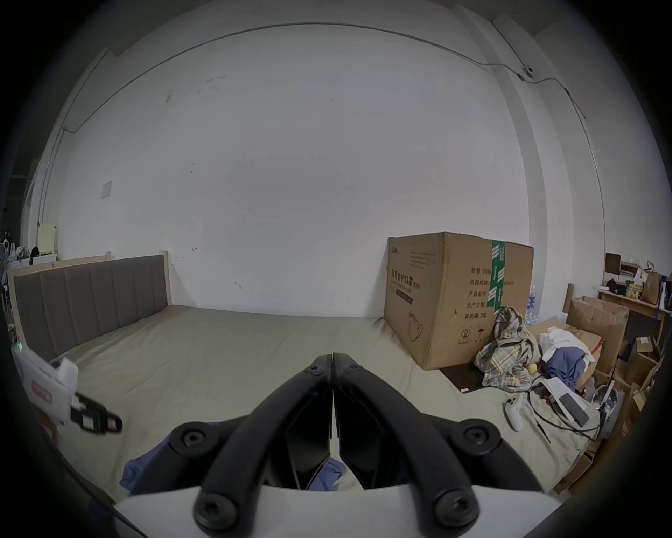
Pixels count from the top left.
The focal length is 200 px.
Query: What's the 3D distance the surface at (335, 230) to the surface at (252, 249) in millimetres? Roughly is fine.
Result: About 510 millimetres apart.
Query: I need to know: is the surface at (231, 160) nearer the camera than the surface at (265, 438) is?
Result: no
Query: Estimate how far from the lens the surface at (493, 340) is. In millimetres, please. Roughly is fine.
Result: It's 598 millimetres away.
